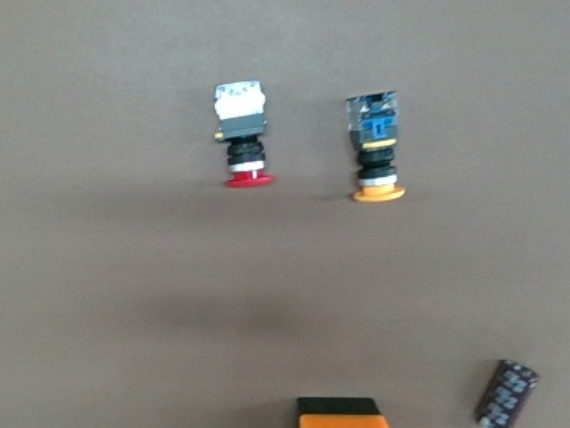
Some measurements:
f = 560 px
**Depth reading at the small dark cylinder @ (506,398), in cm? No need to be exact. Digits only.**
49

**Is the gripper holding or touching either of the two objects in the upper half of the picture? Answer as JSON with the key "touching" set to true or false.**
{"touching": false}

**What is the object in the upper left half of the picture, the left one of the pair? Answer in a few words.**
A push button with a red cap

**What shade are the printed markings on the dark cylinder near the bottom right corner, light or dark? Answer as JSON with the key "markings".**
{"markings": "light"}

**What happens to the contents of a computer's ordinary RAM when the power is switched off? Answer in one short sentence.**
The contents are lost because ordinary RAM is volatile.

